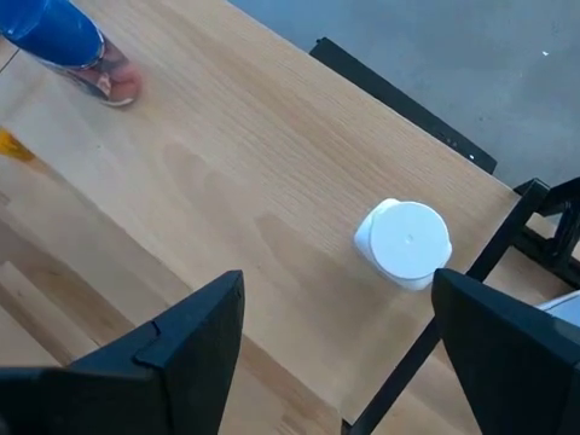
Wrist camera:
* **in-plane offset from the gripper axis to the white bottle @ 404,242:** right: 3.7 cm; down: 2.3 cm
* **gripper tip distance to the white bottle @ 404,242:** 9.2 cm
